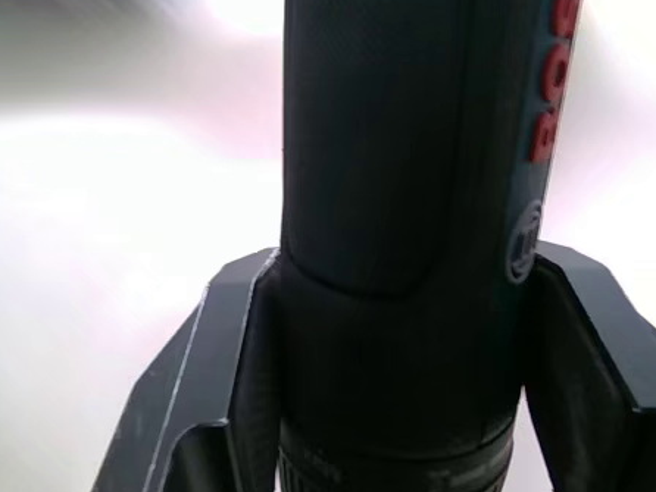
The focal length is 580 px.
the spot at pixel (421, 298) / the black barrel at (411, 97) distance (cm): 2.3
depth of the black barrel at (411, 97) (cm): 5.9
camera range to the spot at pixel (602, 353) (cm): 6.2
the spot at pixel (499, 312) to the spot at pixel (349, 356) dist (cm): 1.9
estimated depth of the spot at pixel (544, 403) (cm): 7.6
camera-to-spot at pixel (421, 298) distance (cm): 6.7
